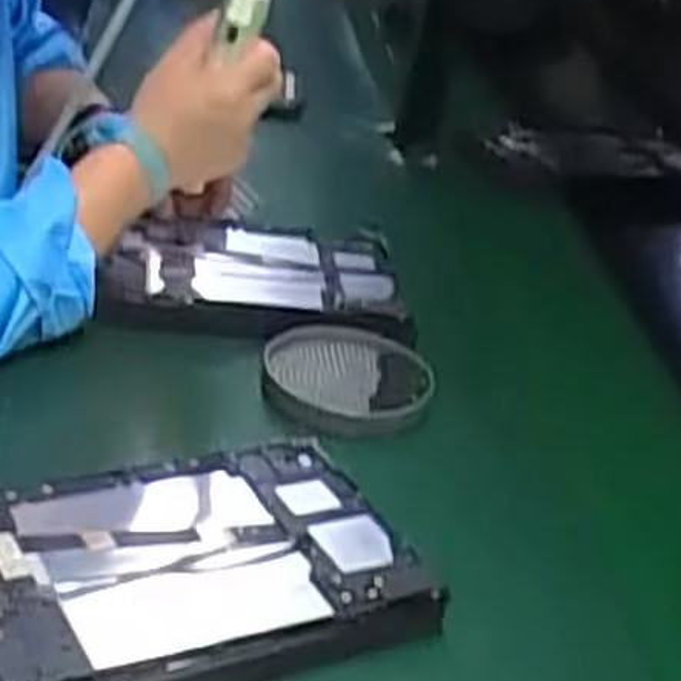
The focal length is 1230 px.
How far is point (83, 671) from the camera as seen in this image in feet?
1.763

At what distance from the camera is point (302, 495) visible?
0.700 meters

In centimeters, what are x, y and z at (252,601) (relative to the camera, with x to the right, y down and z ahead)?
(-4.6, 13.7, 63.3)

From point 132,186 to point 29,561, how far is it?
0.372 m

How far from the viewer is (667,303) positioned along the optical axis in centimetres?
126.2

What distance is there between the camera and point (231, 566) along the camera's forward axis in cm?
63.4

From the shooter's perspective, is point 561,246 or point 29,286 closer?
point 29,286

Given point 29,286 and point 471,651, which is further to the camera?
point 29,286

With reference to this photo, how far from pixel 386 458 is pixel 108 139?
1.036ft

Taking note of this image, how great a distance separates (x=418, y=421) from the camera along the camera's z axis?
2.647 feet

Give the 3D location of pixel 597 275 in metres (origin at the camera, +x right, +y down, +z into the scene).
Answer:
(0.268, -0.066, 1.352)

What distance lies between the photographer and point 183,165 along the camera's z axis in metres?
0.944

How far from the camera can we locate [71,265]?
2.639ft

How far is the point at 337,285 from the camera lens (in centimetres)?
94.7

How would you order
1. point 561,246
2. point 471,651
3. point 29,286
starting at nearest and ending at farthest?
point 471,651, point 29,286, point 561,246

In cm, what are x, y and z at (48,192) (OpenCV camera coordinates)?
(-19.8, -10.0, 82.6)

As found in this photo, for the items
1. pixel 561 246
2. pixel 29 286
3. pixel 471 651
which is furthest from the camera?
pixel 561 246

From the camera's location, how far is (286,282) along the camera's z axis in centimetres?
93.6

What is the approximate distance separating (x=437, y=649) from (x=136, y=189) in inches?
16.99

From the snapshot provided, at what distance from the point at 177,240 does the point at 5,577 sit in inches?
16.02

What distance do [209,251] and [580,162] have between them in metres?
0.563

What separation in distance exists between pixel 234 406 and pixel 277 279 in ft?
0.454
